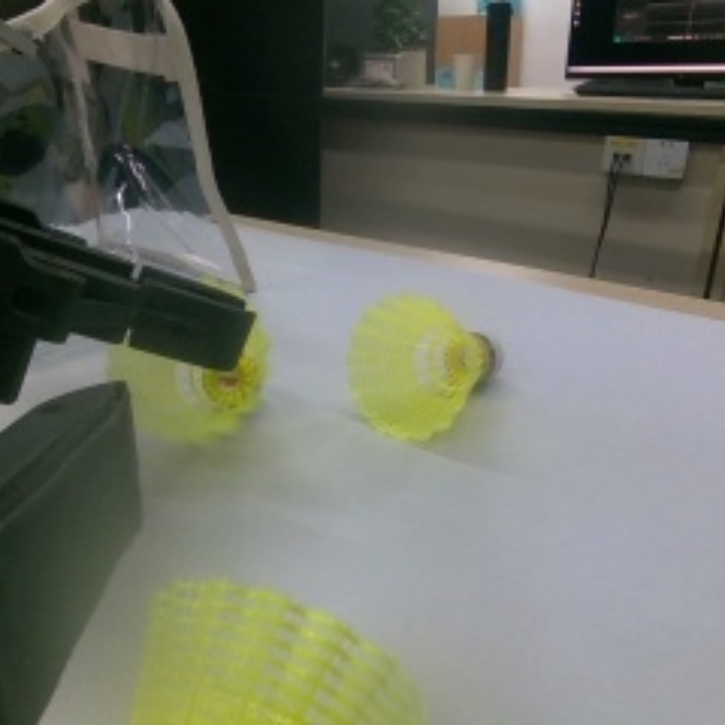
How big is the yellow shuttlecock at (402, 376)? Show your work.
Actual span ~ 6.1 cm
Edges: (369, 418), (452, 314)
Span in pixels = sqrt((452 - 369)**2 + (418 - 314)**2) = 133 px
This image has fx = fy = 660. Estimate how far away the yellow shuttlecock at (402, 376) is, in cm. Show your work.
Depth = focal length * actual span / span in pixels = 660 * 6.1 / 133 = 30.3 cm
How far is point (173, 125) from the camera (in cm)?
39.8
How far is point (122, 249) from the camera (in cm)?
42.1
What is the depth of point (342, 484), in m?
0.263
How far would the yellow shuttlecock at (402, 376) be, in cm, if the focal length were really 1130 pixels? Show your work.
Depth = focal length * actual span / span in pixels = 1130 * 6.1 / 133 = 51.8 cm
